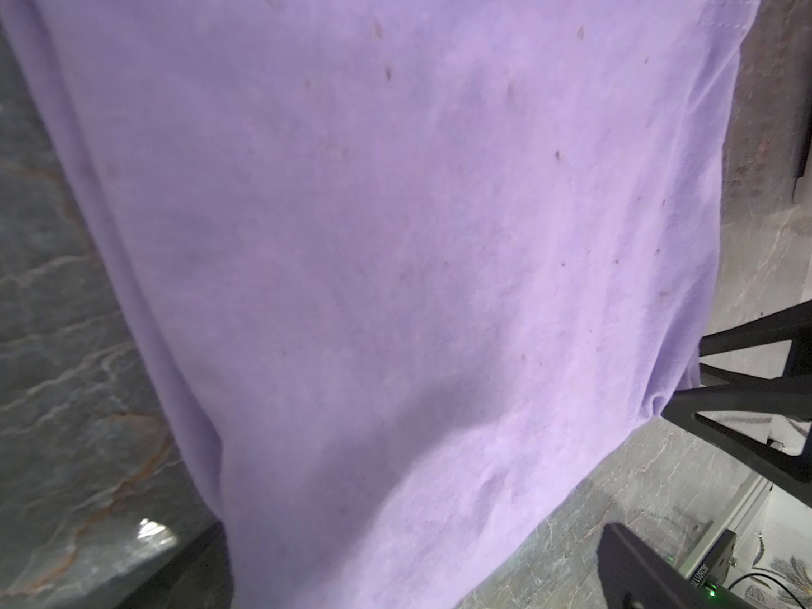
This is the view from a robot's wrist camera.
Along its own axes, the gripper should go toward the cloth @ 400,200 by 2 mm left and 74 mm up.
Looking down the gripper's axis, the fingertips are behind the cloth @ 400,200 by 28 mm.
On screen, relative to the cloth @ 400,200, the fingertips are lower.
